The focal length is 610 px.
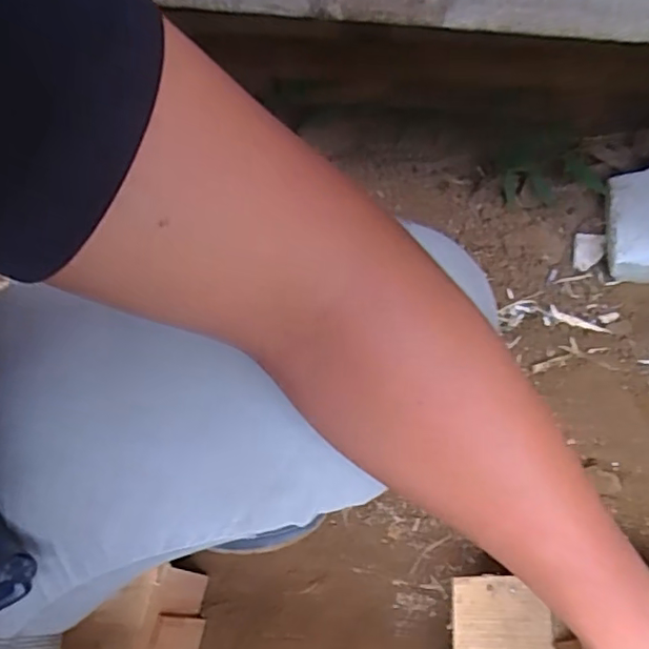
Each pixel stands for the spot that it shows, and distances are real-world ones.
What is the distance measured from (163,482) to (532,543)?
19.8cm

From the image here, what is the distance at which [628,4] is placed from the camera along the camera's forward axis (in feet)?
0.85

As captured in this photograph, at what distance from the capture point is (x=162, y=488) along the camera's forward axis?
343 mm

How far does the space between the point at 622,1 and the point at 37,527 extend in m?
0.41

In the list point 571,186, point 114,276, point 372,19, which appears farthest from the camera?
point 571,186

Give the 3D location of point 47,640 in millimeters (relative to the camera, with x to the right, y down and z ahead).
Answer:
(-183, 214, 425)

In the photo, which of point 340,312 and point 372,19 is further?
point 372,19

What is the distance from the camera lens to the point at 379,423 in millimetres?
245

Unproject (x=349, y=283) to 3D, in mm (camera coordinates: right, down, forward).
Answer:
(10, -14, 224)

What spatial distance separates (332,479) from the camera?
327mm

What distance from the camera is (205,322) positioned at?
0.23 m

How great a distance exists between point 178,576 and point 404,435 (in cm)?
41.3

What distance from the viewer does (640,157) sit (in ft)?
2.76

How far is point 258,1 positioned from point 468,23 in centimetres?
9.8

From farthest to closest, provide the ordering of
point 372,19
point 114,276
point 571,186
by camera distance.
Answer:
point 571,186 > point 372,19 > point 114,276

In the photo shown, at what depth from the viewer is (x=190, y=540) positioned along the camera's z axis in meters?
0.36

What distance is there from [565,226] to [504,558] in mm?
676

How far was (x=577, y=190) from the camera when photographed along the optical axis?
2.760 ft

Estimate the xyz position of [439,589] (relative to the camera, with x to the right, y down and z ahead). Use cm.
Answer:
(12.3, 28.1, 62.0)

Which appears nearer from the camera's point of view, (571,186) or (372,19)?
(372,19)

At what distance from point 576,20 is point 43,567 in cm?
41.5

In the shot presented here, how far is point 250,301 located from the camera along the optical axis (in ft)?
0.72
